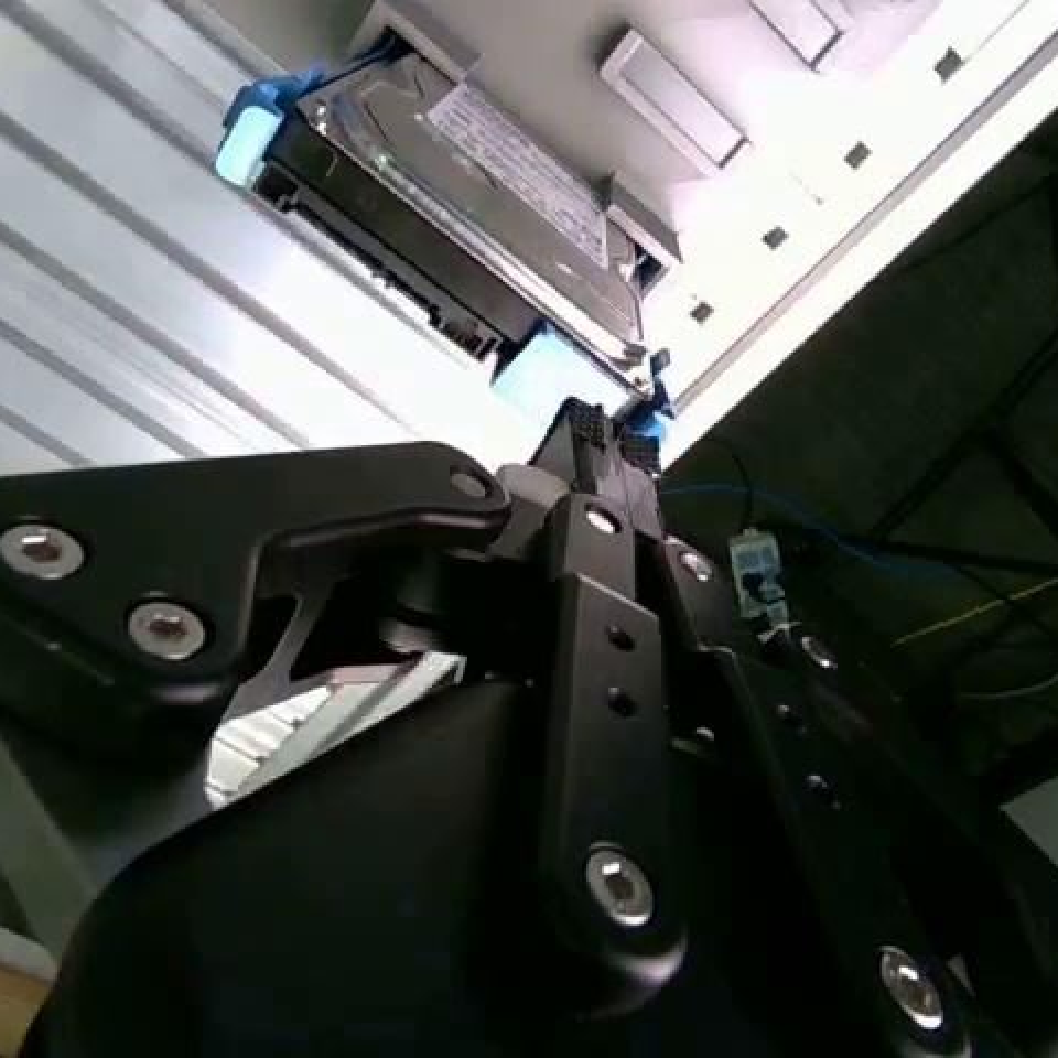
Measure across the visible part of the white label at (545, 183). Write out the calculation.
Physical size ≈ 6.0 cm
Edge pixels: (443, 98), (604, 233)
Apparent size = √((604 − 443)² + (233 − 98)²) = 210 px
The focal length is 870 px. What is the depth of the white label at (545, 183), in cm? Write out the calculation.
Depth = focal length × physical size / apparent size = 870 × 6.0 / 210 = 24.9 cm
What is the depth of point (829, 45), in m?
0.28
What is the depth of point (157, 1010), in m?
0.05
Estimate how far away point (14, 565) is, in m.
0.07
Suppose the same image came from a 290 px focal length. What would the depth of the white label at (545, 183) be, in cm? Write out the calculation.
Depth = focal length × physical size / apparent size = 290 × 6.0 / 210 = 8.3 cm
